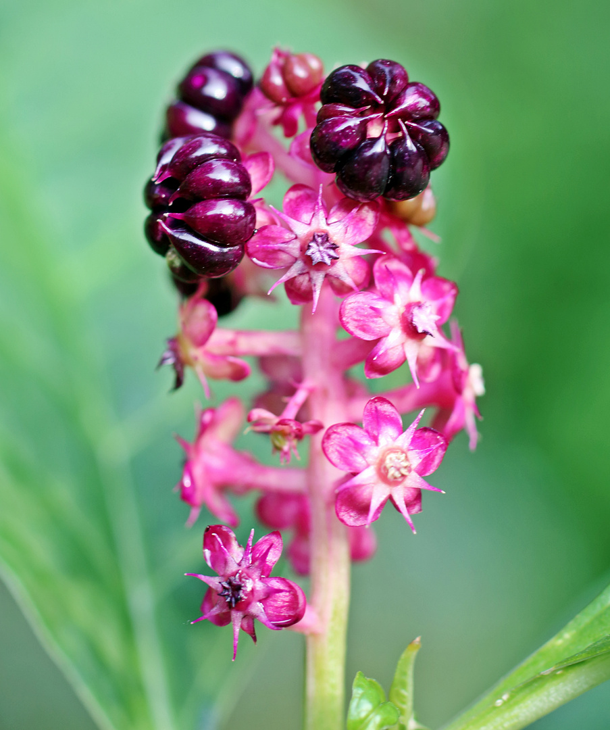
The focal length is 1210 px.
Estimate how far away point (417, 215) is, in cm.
7.5
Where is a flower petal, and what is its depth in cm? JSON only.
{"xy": [359, 500], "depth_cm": 7.1}
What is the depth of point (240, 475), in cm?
8.0
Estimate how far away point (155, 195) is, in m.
0.07
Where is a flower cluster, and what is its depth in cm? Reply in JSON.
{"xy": [338, 299], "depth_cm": 7.8}
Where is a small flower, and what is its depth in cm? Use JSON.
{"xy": [247, 585], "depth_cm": 6.9}
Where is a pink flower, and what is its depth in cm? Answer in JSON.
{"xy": [316, 245], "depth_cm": 7.0}
